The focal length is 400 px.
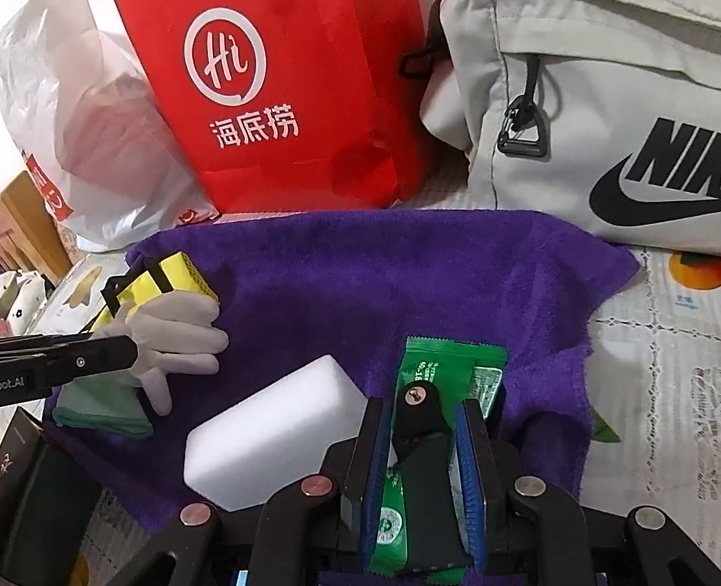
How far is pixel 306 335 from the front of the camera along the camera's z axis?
24.4 cm

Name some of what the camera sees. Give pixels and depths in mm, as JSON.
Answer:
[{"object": "grey Nike bag", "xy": [659, 109], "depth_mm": 153}, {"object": "green packet", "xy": [448, 368], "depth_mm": 193}, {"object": "white sponge", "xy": [272, 438], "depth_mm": 137}]

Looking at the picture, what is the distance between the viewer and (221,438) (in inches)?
5.81

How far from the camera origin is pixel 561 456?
4.92 inches

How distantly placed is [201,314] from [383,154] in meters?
0.167

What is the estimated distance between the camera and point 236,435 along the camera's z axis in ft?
0.475

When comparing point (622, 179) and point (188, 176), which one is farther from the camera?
point (188, 176)

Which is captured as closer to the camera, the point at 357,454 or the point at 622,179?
the point at 357,454

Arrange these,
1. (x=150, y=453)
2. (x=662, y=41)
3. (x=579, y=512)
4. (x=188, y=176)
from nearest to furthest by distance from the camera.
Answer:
1. (x=579, y=512)
2. (x=662, y=41)
3. (x=150, y=453)
4. (x=188, y=176)

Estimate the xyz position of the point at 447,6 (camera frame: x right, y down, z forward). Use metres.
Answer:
(0.047, -0.182, 0.199)

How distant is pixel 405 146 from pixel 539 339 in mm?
191

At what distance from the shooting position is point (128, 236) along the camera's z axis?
1.281 ft

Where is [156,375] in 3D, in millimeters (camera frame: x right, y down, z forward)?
(-125, 48, 214)

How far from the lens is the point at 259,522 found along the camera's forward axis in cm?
6.6

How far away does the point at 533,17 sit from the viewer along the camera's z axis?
0.170 metres

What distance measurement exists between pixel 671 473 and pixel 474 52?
0.857 ft

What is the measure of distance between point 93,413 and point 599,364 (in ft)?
0.986

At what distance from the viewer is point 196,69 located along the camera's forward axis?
271 millimetres
